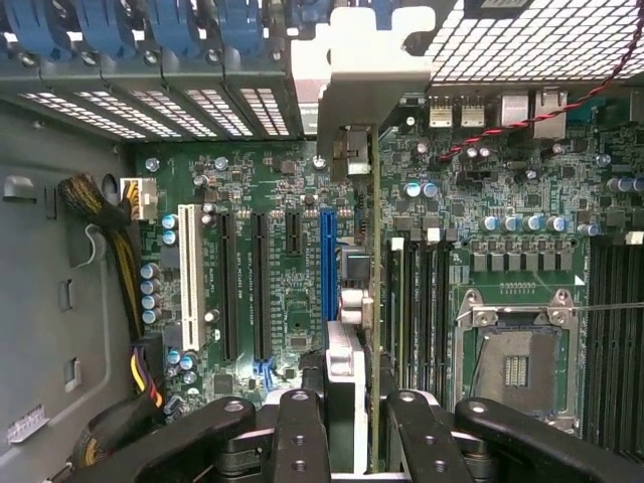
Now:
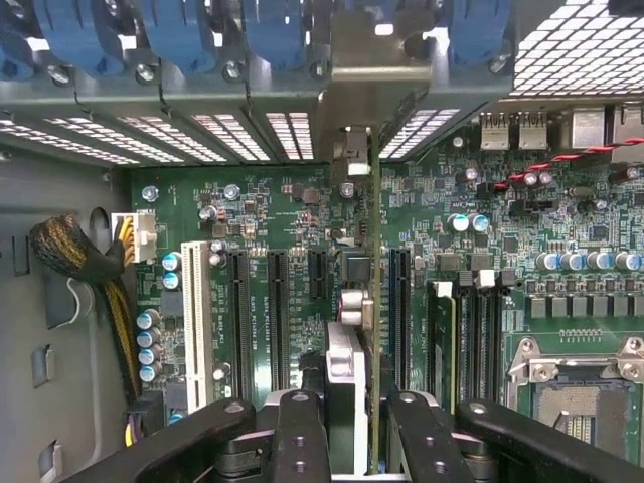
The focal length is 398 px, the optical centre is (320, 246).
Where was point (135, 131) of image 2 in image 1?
[142, 104]
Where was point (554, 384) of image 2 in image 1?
[494, 329]
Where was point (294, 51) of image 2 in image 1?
[255, 42]
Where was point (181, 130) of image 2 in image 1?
[178, 104]
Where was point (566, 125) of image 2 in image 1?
[498, 106]
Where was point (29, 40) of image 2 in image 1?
[69, 33]
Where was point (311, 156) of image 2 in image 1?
[286, 132]
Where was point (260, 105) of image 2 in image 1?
[234, 82]
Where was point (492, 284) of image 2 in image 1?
[437, 240]
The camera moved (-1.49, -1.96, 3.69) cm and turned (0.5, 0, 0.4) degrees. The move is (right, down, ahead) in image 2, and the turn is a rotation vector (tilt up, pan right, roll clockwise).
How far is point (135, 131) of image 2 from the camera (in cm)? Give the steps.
In image 1: (142, 104)
Lens distortion: small
Without the rotation = (142, 104) rotated by (-0.5, 0, -0.4) degrees = (142, 109)
Parallax in y = 109 - 131 = -22 px
Pixels from centre = 109 - 246 = -137 px
Depth = (focal length * move down - pixels from centre * move ahead) / parallax = (398 * (-1.96) - (-137) * 3.69) / (-22) = (-780.08 - (-505.53)) / (-22) = -274.55 / (-22) = 12.5 cm
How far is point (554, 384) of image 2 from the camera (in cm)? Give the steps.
In image 1: (494, 329)
Lens distortion: small
Without the rotation = (494, 329) rotated by (-0.5, 0, -0.4) degrees = (495, 331)
Parallax in x = 495 - 554 = -59 px
Pixels from centre = 495 - 320 = 175 px
Depth = (focal length * move right - pixels from centre * move ahead) / parallax = (398 * (-1.49) - 175 * 3.69) / (-59) = (-593.02 - 645.75) / (-59) = -1238.77 / (-59) = 21.0 cm
